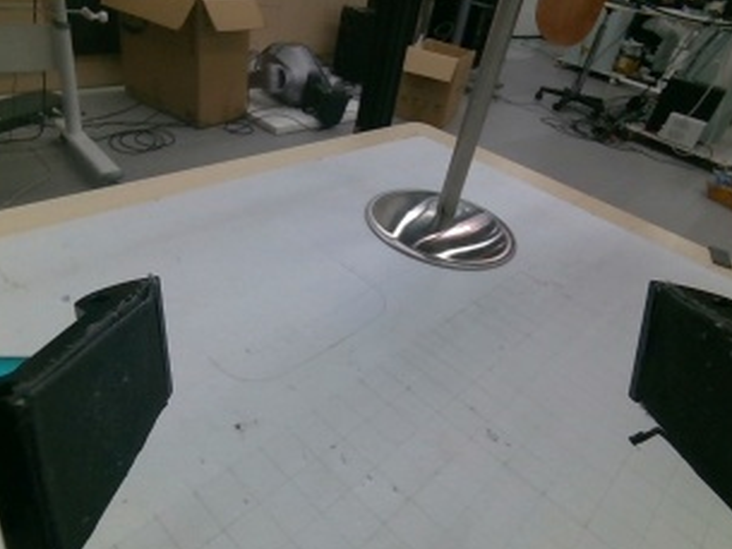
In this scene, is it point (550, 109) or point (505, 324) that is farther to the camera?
point (550, 109)

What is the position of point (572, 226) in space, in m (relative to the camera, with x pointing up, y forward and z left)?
(0.052, 0.572, -0.224)

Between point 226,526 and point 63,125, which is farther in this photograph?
point 63,125

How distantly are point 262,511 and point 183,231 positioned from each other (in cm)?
25.7

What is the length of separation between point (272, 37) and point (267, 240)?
9.246 feet

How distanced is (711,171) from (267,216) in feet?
11.066

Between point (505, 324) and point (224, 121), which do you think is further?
point (224, 121)

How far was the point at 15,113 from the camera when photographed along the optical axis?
1900 millimetres

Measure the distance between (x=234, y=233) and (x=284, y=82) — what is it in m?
2.283

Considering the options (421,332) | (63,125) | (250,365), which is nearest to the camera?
(250,365)

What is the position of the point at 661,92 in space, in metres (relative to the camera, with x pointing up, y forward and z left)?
(1.121, 3.244, -1.811)

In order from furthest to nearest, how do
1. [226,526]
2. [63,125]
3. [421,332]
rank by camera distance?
1. [63,125]
2. [421,332]
3. [226,526]

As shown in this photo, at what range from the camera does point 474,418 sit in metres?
0.317

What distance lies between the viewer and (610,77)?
3979 millimetres

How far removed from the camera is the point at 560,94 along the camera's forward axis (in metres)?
3.563

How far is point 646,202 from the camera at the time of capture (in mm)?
2512

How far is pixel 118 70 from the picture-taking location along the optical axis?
7.923 ft

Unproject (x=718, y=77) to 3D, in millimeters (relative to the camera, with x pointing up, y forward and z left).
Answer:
(1170, 3144, -2094)

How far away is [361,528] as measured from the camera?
0.246 metres

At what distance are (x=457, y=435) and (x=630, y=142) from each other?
351.0 cm

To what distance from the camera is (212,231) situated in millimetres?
434

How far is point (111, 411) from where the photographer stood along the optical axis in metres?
0.070

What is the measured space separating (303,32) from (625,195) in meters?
1.983
